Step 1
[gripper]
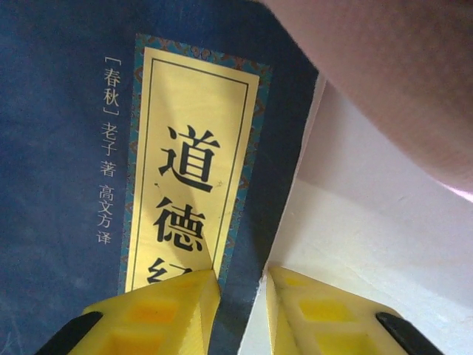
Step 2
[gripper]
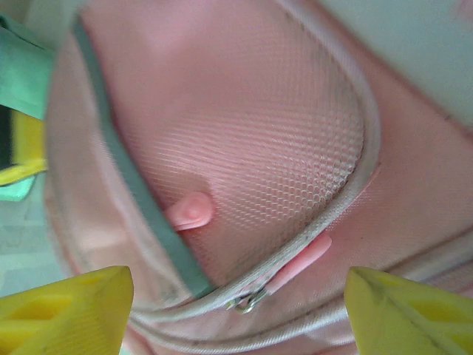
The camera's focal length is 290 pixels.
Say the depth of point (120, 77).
17.3 centimetres
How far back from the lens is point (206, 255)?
12.2 centimetres
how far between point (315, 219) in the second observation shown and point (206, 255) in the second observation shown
4.8 centimetres
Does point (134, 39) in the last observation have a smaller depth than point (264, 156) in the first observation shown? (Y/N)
N
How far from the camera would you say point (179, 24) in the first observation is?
6.2 centimetres
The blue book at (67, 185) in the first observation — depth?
8.4 centimetres
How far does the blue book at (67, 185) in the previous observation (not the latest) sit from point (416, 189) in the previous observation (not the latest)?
9.5 centimetres
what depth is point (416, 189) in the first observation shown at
7.1 centimetres
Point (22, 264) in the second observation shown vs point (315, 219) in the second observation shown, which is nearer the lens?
point (315, 219) in the second observation shown
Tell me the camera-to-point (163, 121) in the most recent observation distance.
14.5 centimetres
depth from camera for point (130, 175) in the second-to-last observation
7.9 centimetres
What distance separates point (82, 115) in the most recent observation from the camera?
17.4 centimetres
